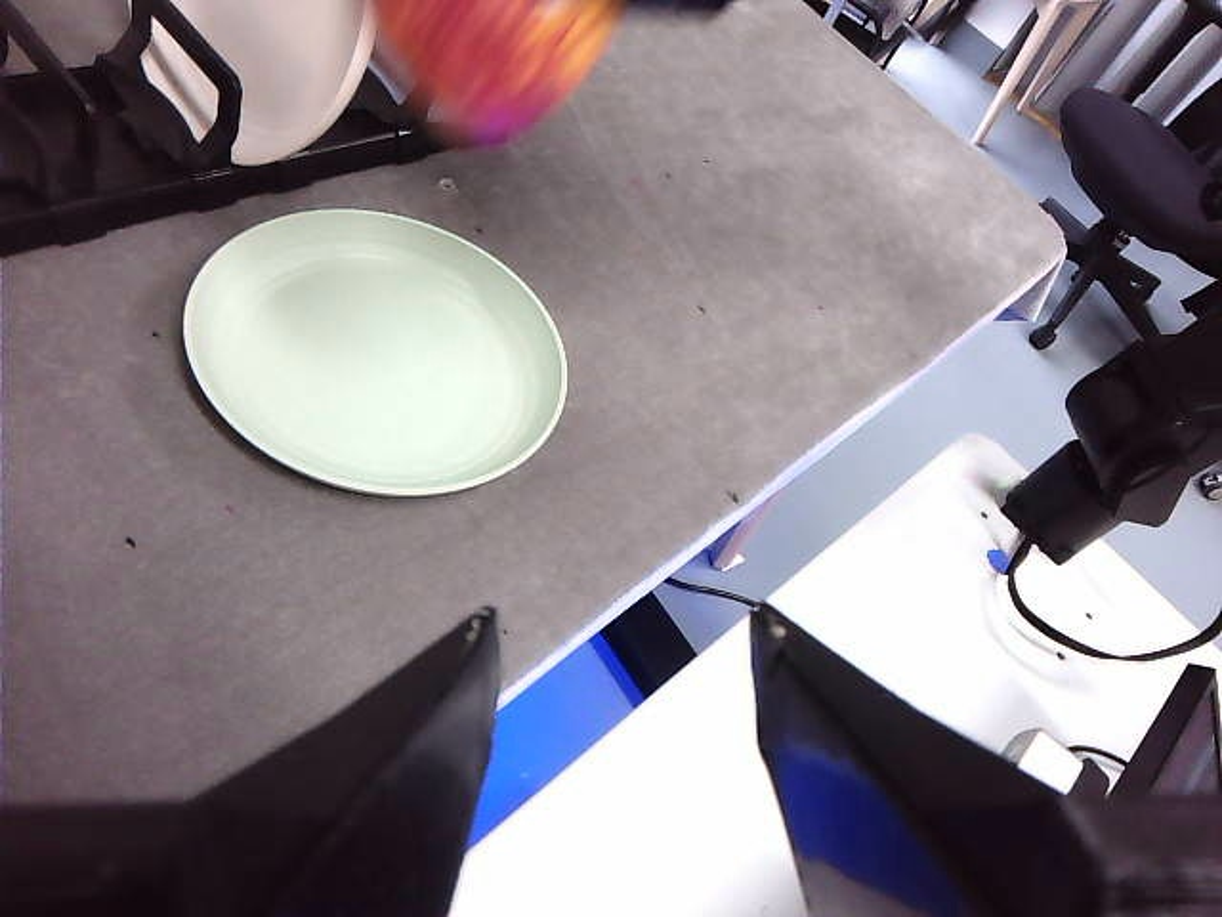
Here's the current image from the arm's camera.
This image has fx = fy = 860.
More than 10 cm wide: is that true of the green plate @ (363, 342)?
Answer:
Yep.
How much distance lies between the green plate @ (363, 342) and the rack @ (100, 153), point to point?
Answer:
It comes to 18 cm.
